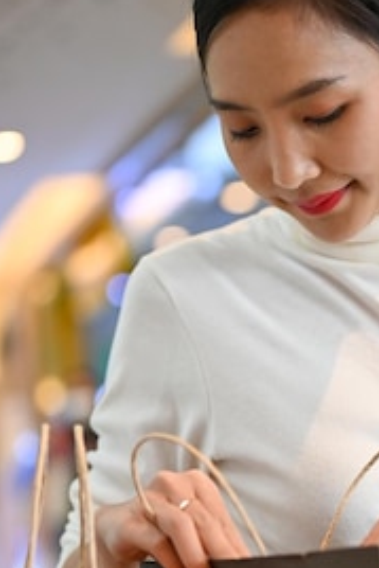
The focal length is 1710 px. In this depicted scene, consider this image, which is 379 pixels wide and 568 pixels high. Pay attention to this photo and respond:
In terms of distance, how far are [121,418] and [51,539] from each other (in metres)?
8.87

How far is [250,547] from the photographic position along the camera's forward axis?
1.42 metres

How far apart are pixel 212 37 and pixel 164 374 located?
0.31 m

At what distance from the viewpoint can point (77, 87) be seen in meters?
5.61

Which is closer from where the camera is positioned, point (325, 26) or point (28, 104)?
point (325, 26)

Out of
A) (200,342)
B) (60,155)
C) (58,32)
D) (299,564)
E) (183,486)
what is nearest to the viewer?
(299,564)

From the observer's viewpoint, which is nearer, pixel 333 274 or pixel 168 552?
pixel 168 552

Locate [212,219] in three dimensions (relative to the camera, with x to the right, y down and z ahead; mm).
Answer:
(106, -291, 7804)

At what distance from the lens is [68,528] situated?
1.42 metres

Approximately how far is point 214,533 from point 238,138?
1.23ft

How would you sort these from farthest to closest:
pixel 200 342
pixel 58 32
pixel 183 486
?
pixel 58 32
pixel 200 342
pixel 183 486

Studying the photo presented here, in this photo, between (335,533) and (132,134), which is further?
(132,134)

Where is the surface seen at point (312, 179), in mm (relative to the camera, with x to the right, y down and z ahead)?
(96, -82, 1343)

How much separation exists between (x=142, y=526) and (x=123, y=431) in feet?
1.09

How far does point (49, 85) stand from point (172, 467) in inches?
161

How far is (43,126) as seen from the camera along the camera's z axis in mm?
5897

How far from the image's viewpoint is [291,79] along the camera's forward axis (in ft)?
4.25

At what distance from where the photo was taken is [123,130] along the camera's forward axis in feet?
20.9

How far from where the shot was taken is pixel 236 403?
4.70ft

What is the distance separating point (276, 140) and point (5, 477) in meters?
16.8

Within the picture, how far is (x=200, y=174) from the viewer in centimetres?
734

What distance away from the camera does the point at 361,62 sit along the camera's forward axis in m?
1.33

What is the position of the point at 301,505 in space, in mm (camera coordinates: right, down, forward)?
(91, 179, 1380)
